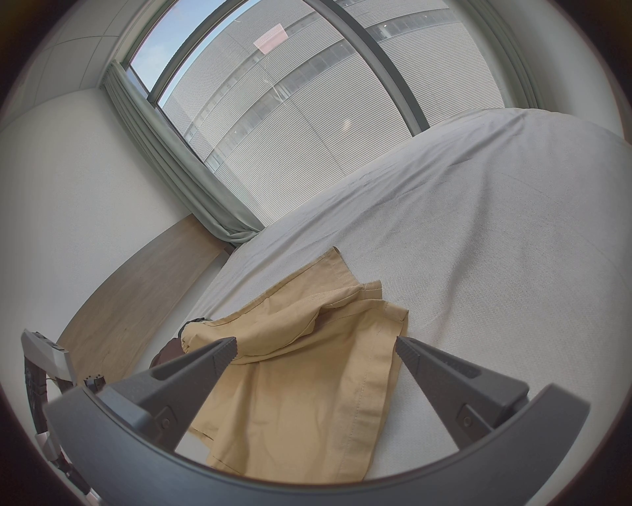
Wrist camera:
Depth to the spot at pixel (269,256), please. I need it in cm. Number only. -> 59.7
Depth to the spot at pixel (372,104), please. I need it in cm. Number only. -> 82.4
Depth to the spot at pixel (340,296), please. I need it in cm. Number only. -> 16.3
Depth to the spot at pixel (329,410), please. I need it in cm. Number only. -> 12.8
